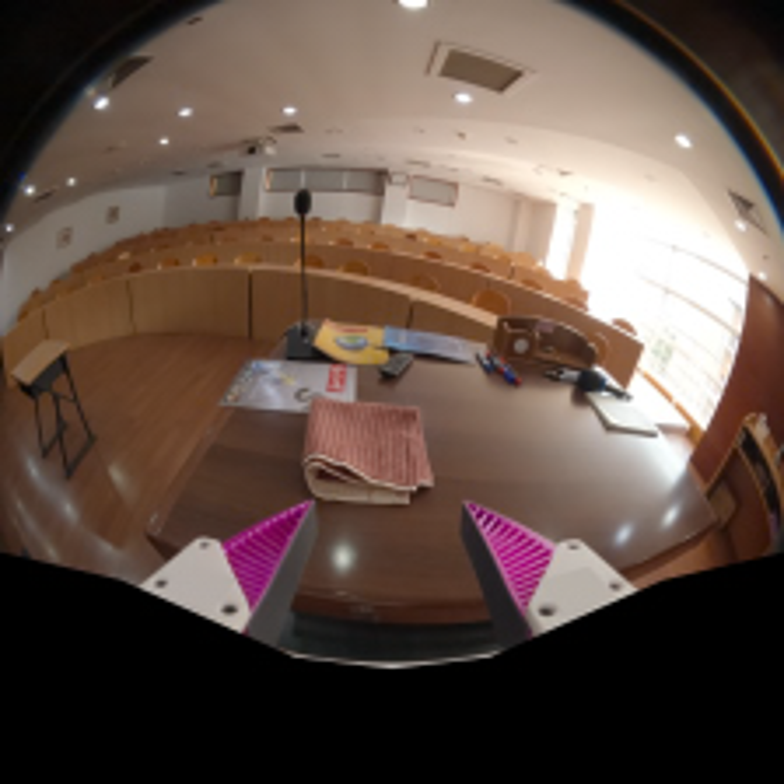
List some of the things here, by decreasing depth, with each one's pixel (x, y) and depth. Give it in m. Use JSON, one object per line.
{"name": "wooden chair", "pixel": [358, 267], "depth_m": 3.143}
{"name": "wooden chair", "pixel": [421, 281], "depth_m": 2.912}
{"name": "wooden chair", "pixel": [495, 302], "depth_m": 2.812}
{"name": "blue booklet", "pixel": [414, 341], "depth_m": 0.954}
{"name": "brown wooden desk organizer", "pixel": [526, 341], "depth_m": 0.933}
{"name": "yellow booklet", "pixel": [351, 344], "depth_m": 0.864}
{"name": "black handheld microphone", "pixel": [589, 379], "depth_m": 0.853}
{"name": "black remote control", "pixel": [393, 365], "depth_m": 0.764}
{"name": "white notebook", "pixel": [617, 414], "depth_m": 0.741}
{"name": "white magazine", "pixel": [292, 386], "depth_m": 0.642}
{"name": "folded red towel", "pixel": [365, 453], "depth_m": 0.476}

